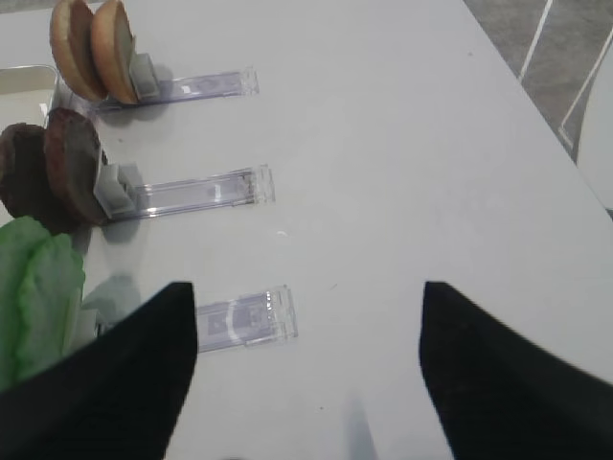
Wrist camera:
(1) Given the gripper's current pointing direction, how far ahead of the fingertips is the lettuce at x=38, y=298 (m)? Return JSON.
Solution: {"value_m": 0.091}
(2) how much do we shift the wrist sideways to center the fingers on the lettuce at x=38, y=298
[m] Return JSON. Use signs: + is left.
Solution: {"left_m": 0.128}
